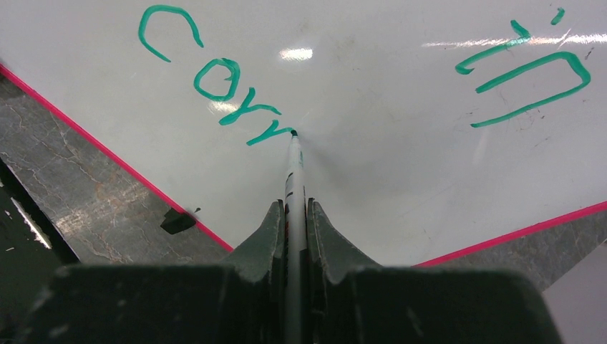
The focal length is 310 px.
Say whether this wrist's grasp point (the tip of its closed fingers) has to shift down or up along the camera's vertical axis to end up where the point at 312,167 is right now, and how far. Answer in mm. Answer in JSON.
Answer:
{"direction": "up", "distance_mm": 20}

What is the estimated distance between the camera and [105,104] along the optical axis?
19.4 cm

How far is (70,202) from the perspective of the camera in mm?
239

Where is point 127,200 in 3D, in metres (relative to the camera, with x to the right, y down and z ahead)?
(-0.144, 0.022, 0.253)

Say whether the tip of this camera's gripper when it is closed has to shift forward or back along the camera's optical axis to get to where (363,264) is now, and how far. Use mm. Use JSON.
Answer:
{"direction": "back", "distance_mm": 76}

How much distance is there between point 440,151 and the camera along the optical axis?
175mm

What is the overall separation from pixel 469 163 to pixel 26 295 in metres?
0.33

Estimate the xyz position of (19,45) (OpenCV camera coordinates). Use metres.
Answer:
(-0.164, -0.074, 0.178)

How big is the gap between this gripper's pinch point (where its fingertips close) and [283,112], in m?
0.06

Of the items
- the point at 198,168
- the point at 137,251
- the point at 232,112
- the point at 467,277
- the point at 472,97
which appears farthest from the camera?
the point at 137,251

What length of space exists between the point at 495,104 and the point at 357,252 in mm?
122

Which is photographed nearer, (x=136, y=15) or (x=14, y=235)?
(x=136, y=15)

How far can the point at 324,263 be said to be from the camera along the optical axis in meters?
0.07

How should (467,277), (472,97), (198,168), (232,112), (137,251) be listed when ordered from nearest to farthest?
1. (467,277)
2. (472,97)
3. (232,112)
4. (198,168)
5. (137,251)

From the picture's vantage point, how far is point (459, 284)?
0.03 metres

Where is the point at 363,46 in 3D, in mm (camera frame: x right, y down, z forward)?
(29, -61, 148)

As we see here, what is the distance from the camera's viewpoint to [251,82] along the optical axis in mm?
169

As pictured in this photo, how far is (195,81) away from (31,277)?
212 mm

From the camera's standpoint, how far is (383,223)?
216 mm

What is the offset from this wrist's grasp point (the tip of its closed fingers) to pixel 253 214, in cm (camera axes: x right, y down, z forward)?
(-3.5, 1.4, 8.3)

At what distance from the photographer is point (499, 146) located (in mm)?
167

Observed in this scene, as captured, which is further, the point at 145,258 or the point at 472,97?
the point at 145,258

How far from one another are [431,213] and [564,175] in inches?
2.89

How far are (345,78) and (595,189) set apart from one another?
15.4 centimetres

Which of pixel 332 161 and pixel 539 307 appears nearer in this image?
pixel 539 307

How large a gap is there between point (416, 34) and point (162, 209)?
0.23m

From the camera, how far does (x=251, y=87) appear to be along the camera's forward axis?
0.17m
